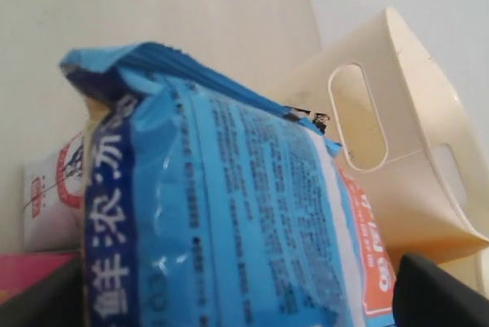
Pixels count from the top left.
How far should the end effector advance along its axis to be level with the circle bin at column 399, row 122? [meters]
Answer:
0.152 m
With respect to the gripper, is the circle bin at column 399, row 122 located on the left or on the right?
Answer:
right
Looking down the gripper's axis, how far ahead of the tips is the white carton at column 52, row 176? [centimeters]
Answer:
6.4 cm
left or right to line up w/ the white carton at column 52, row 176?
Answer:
left
